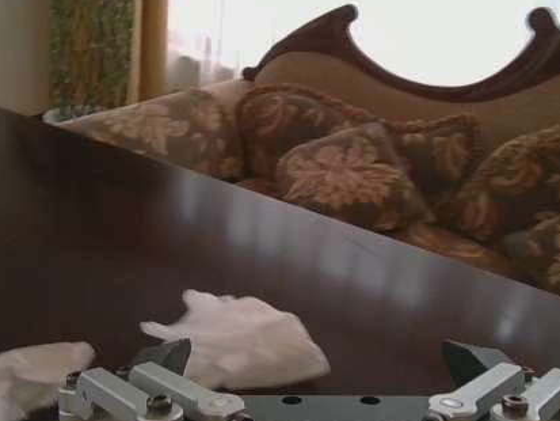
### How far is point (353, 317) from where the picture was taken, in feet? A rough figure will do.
The distance between the camera and point (353, 317) comes out to 1 foot.

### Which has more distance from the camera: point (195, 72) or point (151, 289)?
Between point (151, 289) and point (195, 72), the greater distance from the camera belongs to point (195, 72).

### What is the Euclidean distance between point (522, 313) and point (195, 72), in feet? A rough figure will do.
The distance of point (522, 313) from point (195, 72) is about 8 feet.

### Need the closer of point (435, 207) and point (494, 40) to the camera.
Of point (435, 207) and point (494, 40), the camera is closer to point (435, 207).

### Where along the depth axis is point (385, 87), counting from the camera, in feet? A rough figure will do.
From where the picture was taken, point (385, 87) is about 5 feet away.

